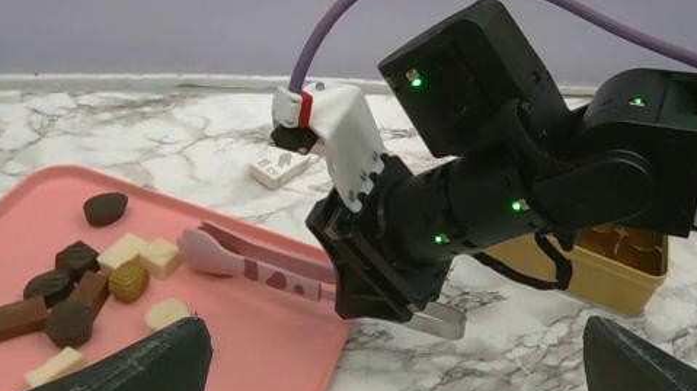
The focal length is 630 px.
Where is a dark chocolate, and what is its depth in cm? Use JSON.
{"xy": [70, 324], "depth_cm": 44.0}
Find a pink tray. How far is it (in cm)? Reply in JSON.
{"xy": [280, 332], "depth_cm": 49.9}
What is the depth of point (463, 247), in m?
0.378
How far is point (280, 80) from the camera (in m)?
0.746
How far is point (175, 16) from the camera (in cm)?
66.9
